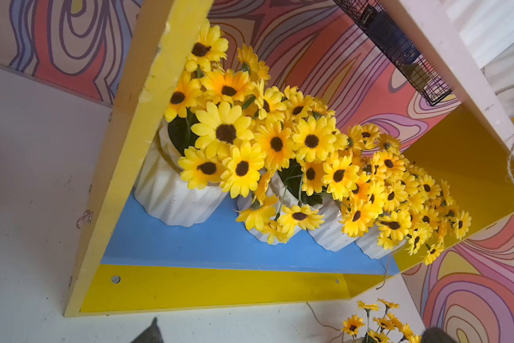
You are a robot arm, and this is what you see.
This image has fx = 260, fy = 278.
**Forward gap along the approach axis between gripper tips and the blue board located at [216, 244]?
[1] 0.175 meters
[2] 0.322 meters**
1

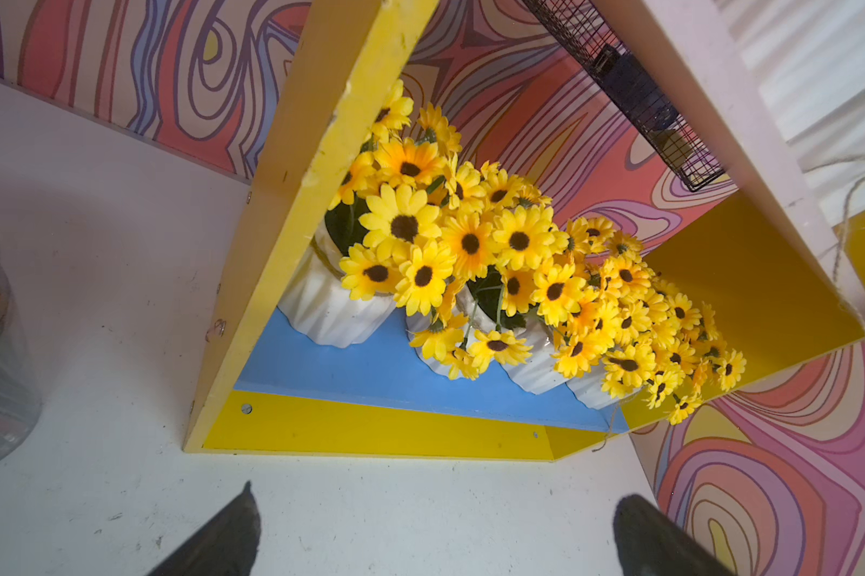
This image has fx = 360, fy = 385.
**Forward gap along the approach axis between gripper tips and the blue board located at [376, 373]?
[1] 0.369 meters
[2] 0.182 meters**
2

